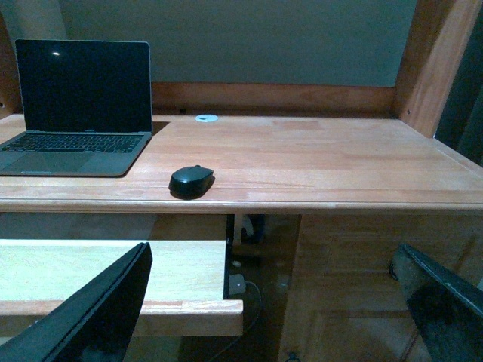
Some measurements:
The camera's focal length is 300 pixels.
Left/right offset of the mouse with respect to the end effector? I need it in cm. left 8.7
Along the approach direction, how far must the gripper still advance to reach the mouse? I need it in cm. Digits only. 32.6
